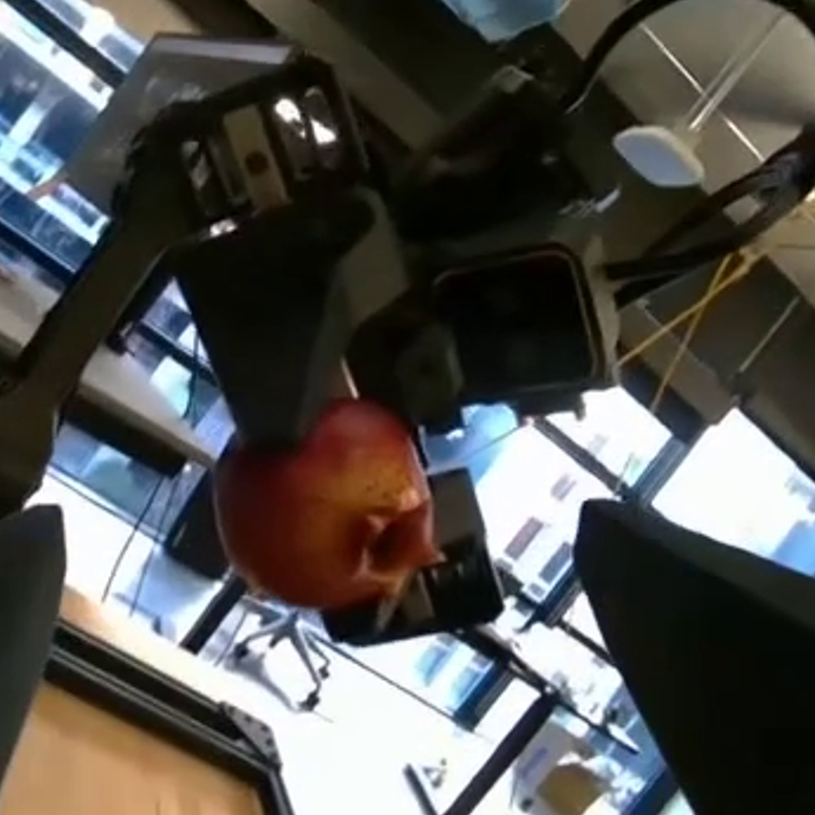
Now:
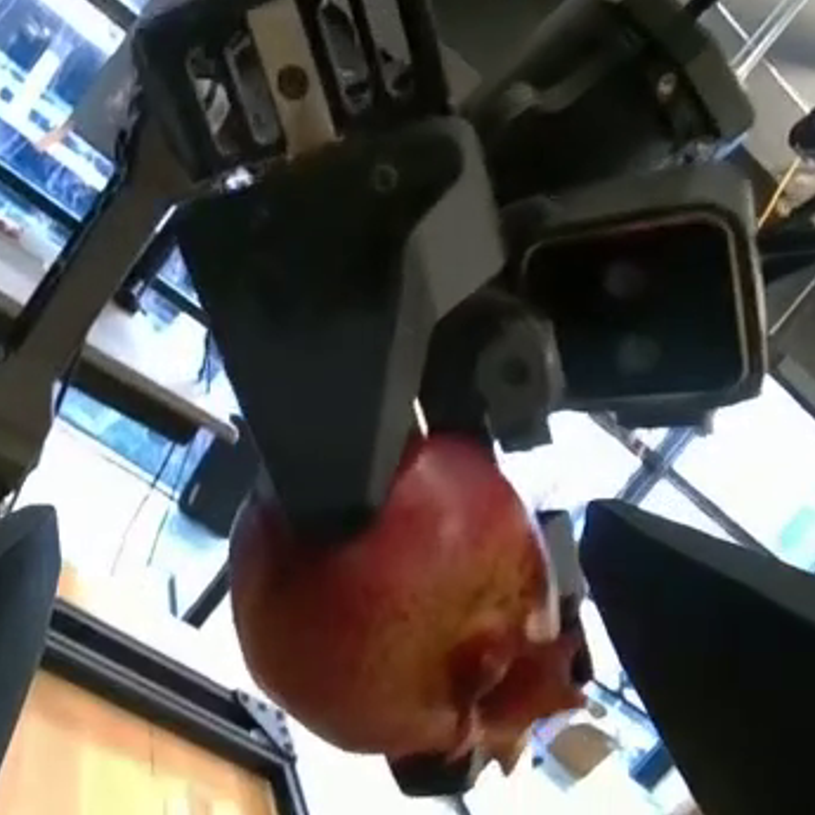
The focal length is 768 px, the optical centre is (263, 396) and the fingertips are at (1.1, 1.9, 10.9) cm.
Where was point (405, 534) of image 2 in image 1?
[323, 454]
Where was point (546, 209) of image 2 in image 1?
[450, 248]
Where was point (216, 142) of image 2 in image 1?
[201, 207]
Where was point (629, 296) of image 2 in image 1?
[507, 312]
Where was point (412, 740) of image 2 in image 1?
[330, 589]
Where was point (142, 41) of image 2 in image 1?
[146, 134]
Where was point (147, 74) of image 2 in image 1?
[148, 151]
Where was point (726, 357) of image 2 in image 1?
[582, 357]
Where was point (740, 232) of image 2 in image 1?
[579, 263]
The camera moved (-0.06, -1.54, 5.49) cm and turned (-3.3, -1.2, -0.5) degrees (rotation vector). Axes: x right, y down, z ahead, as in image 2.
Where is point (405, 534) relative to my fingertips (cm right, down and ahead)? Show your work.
Match in image 1: (323, 454)
Lens distortion: small
With the camera's turn undone = (323, 454) rotated by (3.3, 1.2, 0.5) degrees = (339, 410)
Parallax in y = 410 - 534 = -124 px
Pixels from centre = 410 - 396 = 14 px
Depth = (focal length · move down - pixels from centre · move ahead) / parallax = (768 · (-1.54) - 14 · 5.49) / (-124) = (-1182.72 - 76.86) / (-124) = -1259.58 / (-124) = 10.2 cm
Right of the camera = (x - centre x) · depth / focal length = (405 - 263) · 10.2 / 768 = 1.9 cm
Down from the camera = (y - centre y) · depth / focal length = (534 - 396) · 10.2 / 768 = 1.8 cm
Offset = (right, down, depth) - fingertips = (1.9, 1.8, 10.2) - (1.1, 1.9, 10.9) = (0.8, -0.1, -0.7) cm
If I closed now, would that point be between the fingertips? yes
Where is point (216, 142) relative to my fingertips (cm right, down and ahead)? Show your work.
Match in image 1: (201, 207)
Lens distortion: small, but there's too little parallax to triangulate reliably
Estimated depth ≈ 15.4 cm
Right of the camera = (x - centre x) · depth / focal length = (216 - 263) · 15.4 / 768 = -0.9 cm
Down from the camera = (y - centre y) · depth / focal length = (142 - 396) · 15.4 / 768 = -5.1 cm
Offset = (right, down, depth) - fingertips = (-0.9, -5.1, 15.4) - (1.1, 1.9, 10.9) = (-2.0, -7.0, 4.5) cm
If I closed now, would that point be between the fingertips? no
